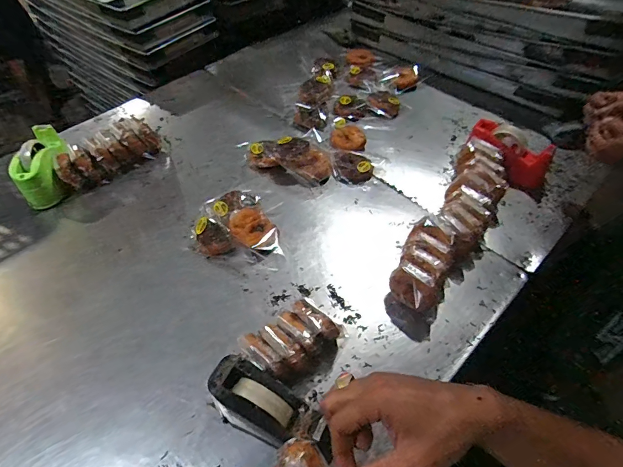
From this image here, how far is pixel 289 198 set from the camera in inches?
34.51

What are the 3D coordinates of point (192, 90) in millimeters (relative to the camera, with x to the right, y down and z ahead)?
(-388, -466, 1230)

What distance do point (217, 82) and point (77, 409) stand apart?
1008mm

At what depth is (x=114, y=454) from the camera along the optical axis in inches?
23.18

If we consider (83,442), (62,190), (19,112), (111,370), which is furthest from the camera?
(19,112)

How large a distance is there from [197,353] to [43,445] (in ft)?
0.845

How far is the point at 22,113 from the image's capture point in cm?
227.3

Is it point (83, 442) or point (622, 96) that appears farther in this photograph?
point (622, 96)

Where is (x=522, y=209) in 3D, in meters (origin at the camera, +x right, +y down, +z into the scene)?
(0.474, -0.054, 0.849)

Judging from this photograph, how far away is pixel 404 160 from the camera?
972 mm

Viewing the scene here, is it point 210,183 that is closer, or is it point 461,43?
point 210,183

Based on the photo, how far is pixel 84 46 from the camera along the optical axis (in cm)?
148.9

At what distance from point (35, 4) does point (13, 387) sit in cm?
153.9

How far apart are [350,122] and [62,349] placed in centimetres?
84.4

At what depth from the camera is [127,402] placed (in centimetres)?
63.2

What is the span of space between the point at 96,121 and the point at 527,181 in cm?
118.6

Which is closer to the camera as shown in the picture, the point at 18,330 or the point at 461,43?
the point at 18,330

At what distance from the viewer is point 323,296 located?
0.747 meters

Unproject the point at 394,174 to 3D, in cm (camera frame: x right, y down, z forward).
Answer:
(21.0, -14.8, 95.1)

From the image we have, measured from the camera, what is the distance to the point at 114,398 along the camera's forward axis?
2.084 ft

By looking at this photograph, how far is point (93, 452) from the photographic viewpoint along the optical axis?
0.589 metres

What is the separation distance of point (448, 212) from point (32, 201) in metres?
0.917

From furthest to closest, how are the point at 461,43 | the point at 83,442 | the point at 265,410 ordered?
the point at 461,43, the point at 83,442, the point at 265,410
